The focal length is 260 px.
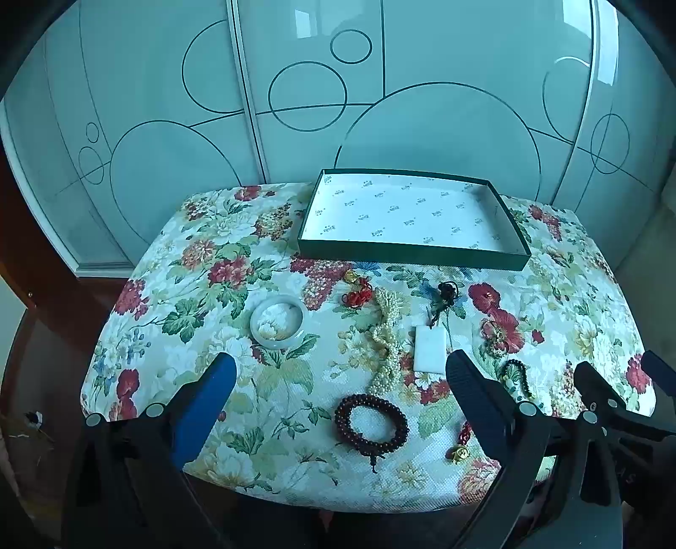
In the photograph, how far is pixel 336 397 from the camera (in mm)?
236

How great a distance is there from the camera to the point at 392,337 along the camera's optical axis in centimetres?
26.7

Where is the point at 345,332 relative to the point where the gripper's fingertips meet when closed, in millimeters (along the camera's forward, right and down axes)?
(152, 5, 20)

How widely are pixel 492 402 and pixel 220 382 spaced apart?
102 millimetres

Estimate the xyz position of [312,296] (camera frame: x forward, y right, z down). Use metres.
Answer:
(0.315, -0.035, 0.017)

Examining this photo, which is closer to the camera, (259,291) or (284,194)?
(259,291)

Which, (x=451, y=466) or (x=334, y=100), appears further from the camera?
(x=334, y=100)

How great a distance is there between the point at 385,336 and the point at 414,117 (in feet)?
1.331

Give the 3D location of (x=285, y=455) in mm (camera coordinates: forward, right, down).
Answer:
(198, -51, 161)

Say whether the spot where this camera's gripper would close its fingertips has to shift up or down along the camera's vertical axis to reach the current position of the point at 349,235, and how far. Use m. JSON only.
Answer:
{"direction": "up", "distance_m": 0.105}

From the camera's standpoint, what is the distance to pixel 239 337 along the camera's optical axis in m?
0.282

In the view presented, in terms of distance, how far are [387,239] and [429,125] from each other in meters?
0.265

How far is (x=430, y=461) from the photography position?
0.612 feet

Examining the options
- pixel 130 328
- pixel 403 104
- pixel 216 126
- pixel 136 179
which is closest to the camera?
pixel 130 328

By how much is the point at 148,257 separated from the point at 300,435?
1.360ft

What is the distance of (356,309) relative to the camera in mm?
301

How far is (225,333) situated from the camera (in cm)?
28.6

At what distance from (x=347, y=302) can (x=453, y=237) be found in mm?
204

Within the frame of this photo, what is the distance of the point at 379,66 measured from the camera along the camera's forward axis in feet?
1.099

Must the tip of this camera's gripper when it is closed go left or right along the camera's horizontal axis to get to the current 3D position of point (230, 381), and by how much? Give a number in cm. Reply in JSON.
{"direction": "left", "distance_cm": 4.8}

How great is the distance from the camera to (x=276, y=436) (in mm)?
210

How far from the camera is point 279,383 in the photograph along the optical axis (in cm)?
24.7

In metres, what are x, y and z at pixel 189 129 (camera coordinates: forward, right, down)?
(0.433, -0.341, -0.344)

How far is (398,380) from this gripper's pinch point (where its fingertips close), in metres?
0.140

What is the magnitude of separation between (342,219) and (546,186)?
524mm

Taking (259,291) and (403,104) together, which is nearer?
(259,291)

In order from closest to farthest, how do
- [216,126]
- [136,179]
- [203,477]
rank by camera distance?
[203,477], [216,126], [136,179]
